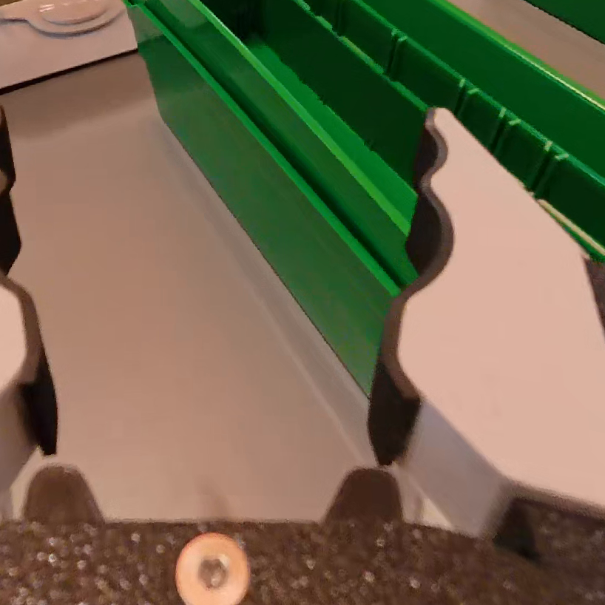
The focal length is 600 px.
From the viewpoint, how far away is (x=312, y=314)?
1.001 ft

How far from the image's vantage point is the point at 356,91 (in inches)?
12.74

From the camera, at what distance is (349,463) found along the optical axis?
0.28 metres

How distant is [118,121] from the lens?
1.288 ft

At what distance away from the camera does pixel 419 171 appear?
130 millimetres

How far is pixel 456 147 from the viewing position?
0.12m

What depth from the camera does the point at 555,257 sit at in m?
0.10

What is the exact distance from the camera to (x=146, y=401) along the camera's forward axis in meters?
0.29

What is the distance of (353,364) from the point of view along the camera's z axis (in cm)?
28.8
